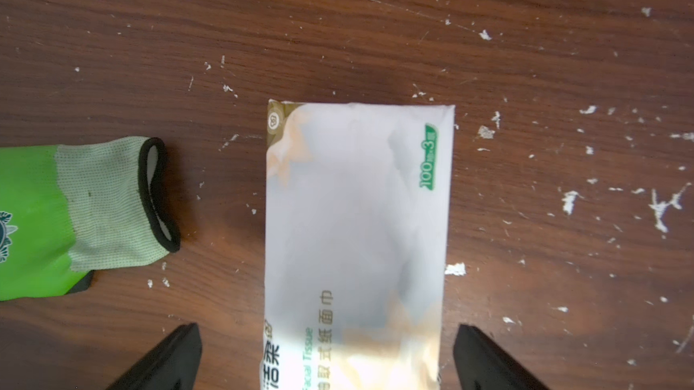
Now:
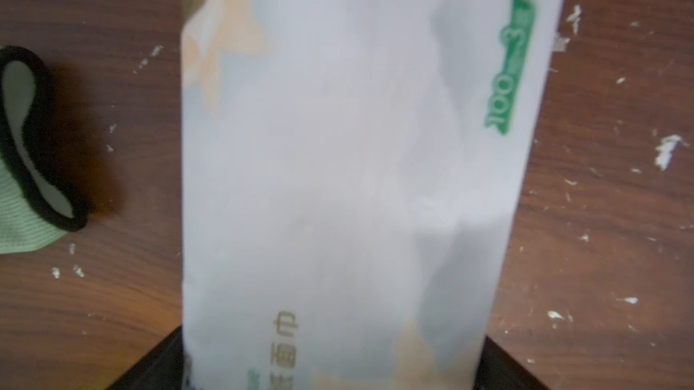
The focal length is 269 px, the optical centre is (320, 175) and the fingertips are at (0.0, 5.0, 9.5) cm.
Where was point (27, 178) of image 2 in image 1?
[153, 216]
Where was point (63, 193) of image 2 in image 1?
[167, 227]
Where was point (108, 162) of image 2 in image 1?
[195, 206]
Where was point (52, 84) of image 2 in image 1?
[166, 157]
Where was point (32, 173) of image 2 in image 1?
[155, 213]
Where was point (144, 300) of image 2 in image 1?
[209, 305]
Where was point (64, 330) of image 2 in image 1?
[149, 328]
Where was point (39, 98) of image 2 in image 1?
[159, 166]
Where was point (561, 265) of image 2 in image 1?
[507, 282]
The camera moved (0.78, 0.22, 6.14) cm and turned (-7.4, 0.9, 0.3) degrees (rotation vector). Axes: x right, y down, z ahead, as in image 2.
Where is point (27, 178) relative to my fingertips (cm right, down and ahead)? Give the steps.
Same point in image 1: (153, 216)
Lens distortion: small
With the camera's turn undone = (153, 216) rotated by (7.4, -0.9, -0.3) degrees = (149, 182)
Disparity in x = 149 - 27 = 122 px
Pixels from centre = 149 - 320 = -171 px
Depth = (focal length * move right - pixels from centre * move ahead) / disparity = (269 * 0.78 - (-171) * 6.14) / 122 = (209.82 - (-1049.94)) / 122 = 1259.76 / 122 = 10.3 cm
Right of the camera = (x - centre x) * depth / focal length = (27 - 320) * 10.3 / 269 = -11.2 cm
Down from the camera = (y - centre y) * depth / focal length = (178 - 175) * 10.3 / 269 = 0.1 cm
From the fingertips = (right, down, depth) - fingertips = (-11.2, 0.1, 10.3) - (0.0, 5.0, 9.5) = (-11.2, -4.9, 0.8) cm
Would the fingertips close on that exact spot? no
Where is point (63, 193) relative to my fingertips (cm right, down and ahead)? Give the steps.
Same point in image 1: (167, 227)
Lens distortion: small
With the camera's turn undone = (167, 227) rotated by (7.4, -0.9, -0.3) degrees = (164, 193)
Disparity in x = 164 - 63 = 101 px
Pixels from centre = 164 - 320 = -156 px
Depth = (focal length * move right - pixels from centre * move ahead) / disparity = (269 * 0.78 - (-156) * 6.14) / 101 = (209.82 - (-957.84)) / 101 = 1167.66 / 101 = 11.6 cm
Right of the camera = (x - centre x) * depth / focal length = (63 - 320) * 11.6 / 269 = -11.1 cm
Down from the camera = (y - centre y) * depth / focal length = (193 - 175) * 11.6 / 269 = 0.8 cm
From the fingertips = (right, down, depth) - fingertips = (-11.1, 0.8, 11.6) - (0.0, 5.0, 9.5) = (-11.1, -4.2, 2.1) cm
Would the fingertips close on that exact spot? no
